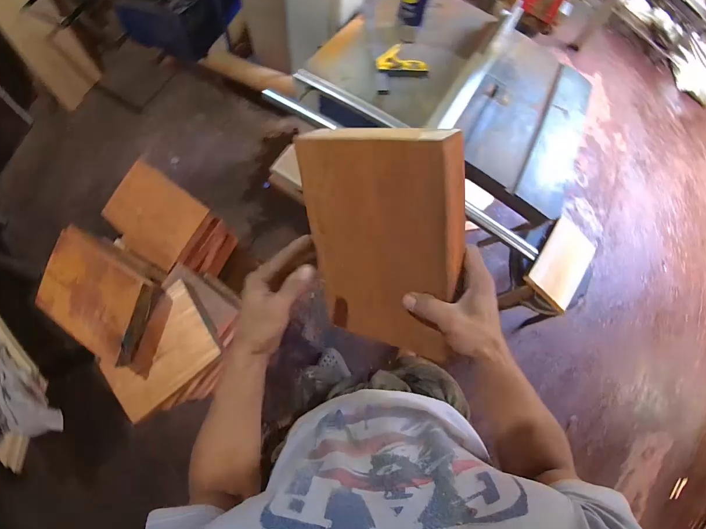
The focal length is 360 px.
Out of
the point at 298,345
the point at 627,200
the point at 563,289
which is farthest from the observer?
the point at 627,200

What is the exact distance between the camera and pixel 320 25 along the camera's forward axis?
2.260ft

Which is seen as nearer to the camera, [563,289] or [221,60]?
[563,289]

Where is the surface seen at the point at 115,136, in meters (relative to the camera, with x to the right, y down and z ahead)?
(-1.290, -0.668, 1.528)

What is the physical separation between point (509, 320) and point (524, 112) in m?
0.98

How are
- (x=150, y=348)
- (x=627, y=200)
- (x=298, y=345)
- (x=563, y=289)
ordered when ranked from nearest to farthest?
(x=150, y=348) → (x=563, y=289) → (x=298, y=345) → (x=627, y=200)

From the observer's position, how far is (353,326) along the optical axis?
49.2 centimetres

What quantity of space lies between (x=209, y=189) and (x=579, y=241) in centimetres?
152.6

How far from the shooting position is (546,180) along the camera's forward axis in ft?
2.10

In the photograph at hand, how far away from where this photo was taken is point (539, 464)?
33.9cm

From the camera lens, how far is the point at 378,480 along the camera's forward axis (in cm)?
27.7

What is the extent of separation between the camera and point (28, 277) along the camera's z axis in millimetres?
1628

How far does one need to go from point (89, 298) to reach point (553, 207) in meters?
0.95

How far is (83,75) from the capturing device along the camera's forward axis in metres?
1.39

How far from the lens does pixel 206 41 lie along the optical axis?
1397mm

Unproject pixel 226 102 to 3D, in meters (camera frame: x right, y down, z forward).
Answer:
(-0.613, -0.775, 1.524)

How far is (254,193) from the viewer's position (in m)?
1.55

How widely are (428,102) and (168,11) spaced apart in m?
1.60

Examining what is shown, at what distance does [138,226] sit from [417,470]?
2.571ft

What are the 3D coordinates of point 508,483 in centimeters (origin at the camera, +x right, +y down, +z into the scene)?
(12.8, 18.4, 23.7)

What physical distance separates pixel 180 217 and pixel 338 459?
0.62 m
